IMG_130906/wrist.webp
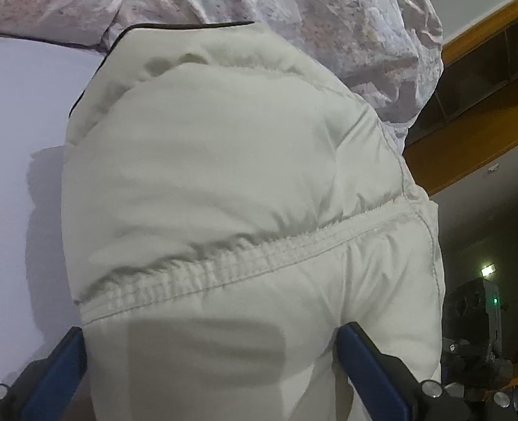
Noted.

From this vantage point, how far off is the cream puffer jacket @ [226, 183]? The camera sees the cream puffer jacket @ [226, 183] at a depth of 9.5 centimeters.
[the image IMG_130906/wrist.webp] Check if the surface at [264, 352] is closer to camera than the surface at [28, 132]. yes
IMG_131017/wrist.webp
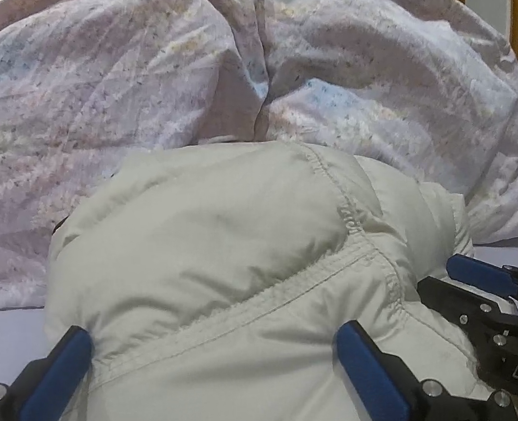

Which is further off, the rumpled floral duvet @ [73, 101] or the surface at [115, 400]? Comparing how far the rumpled floral duvet @ [73, 101] and the surface at [115, 400] are from the camera, the farther is the rumpled floral duvet @ [73, 101].
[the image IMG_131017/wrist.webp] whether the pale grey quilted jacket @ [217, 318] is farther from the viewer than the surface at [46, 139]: no
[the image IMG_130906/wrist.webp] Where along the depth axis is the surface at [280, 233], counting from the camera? The scene depth at the surface at [280, 233] is 10.0 centimeters.
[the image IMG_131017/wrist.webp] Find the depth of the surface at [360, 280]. From the look of it, the surface at [360, 280] is 12.0 centimeters from the camera.
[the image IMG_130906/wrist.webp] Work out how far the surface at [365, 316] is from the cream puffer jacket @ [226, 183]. The 3D distance between the surface at [365, 316] and the cream puffer jacket @ [226, 183] comes to 7.6 centimeters.
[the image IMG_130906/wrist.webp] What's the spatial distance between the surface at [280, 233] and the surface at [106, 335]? In the real scene, the surface at [280, 233] and the surface at [106, 335] are separated by 6.8 centimeters, point to point.
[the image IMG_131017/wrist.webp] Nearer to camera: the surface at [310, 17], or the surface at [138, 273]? Weighing the surface at [310, 17] against the surface at [138, 273] for camera distance, the nearer is the surface at [138, 273].
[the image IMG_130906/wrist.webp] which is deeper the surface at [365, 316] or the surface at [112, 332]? Between the surface at [112, 332] and the surface at [365, 316], the one that lies farther from the camera is the surface at [365, 316].
